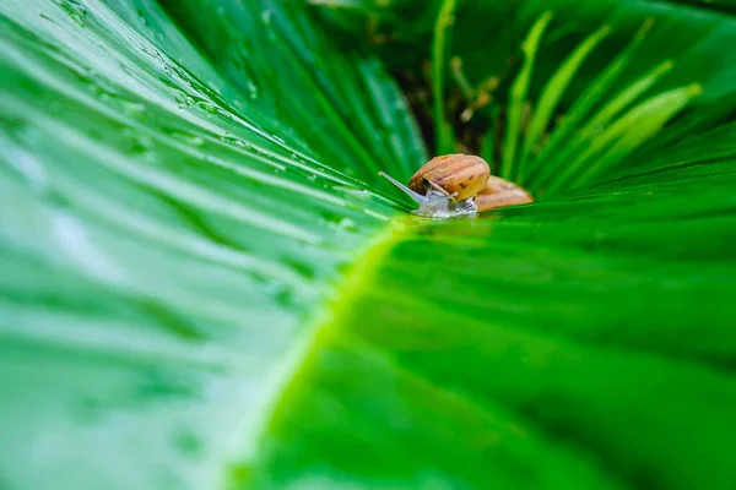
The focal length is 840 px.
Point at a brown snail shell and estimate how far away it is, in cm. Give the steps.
Location: (453, 175)
Edge pixels: (409, 181), (490, 173)
Size in pixels = √((490 - 409)² + (181 - 173)²) = 81 px
Real size ≈ 2.0 cm
Depth = focal length · real size / size in pixels = 840 · 2.0 / 81 = 20.7 cm
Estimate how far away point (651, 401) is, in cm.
11.3
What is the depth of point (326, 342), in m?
0.122
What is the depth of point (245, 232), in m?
0.134
